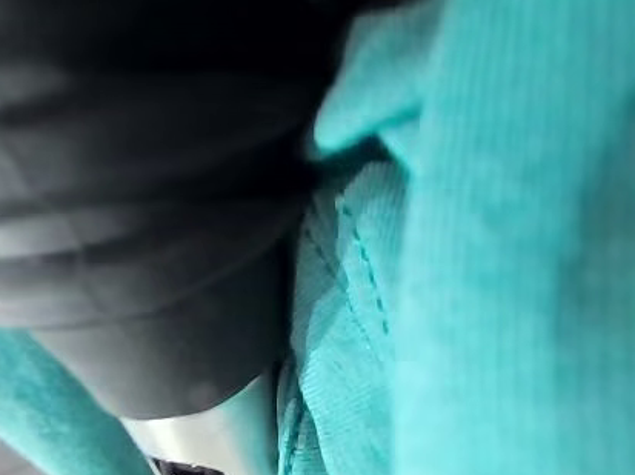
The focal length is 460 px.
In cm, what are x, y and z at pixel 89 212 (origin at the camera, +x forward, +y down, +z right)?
(7.5, -0.4, -3.6)

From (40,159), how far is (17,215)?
17mm

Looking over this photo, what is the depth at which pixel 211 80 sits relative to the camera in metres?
0.063

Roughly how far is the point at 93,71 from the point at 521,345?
76 millimetres

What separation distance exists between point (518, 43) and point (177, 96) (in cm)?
4.2

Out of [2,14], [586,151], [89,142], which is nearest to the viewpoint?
[586,151]

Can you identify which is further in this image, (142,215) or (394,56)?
(142,215)

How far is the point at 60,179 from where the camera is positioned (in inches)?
3.27

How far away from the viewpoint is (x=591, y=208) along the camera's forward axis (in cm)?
4.7

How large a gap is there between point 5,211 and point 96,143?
29 mm

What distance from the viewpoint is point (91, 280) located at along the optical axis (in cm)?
8.0

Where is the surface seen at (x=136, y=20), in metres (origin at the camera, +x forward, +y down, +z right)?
(0.079, -0.033, -0.028)

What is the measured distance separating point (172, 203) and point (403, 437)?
5.1 cm

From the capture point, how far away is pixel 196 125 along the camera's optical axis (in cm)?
6.9

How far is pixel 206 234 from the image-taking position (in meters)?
0.081

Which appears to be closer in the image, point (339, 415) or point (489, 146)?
point (489, 146)

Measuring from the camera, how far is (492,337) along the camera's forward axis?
5.1 centimetres

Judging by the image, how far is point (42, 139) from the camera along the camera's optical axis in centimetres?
9.1

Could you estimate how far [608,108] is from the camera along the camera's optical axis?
1.76 inches

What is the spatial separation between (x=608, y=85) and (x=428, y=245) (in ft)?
0.079

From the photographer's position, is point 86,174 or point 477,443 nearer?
point 477,443

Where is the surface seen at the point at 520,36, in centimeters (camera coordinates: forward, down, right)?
(4.6, -1.8, 1.9)

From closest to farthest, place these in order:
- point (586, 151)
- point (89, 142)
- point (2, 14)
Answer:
1. point (586, 151)
2. point (89, 142)
3. point (2, 14)
